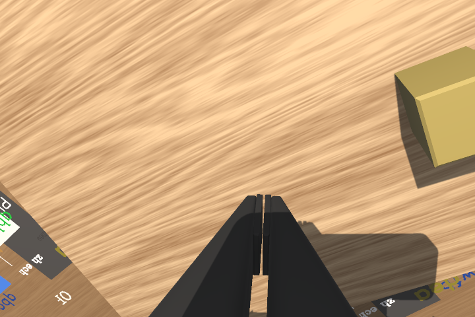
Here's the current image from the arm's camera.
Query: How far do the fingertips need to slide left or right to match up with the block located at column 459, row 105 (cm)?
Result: right by 6.9 cm
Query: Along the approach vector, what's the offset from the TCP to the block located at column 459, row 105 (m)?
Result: about 0.027 m
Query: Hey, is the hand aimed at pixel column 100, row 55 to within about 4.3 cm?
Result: no
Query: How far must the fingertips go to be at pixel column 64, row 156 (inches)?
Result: about 5.6 in
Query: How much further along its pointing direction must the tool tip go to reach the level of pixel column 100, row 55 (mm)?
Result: about 80 mm
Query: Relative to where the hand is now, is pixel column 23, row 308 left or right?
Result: left
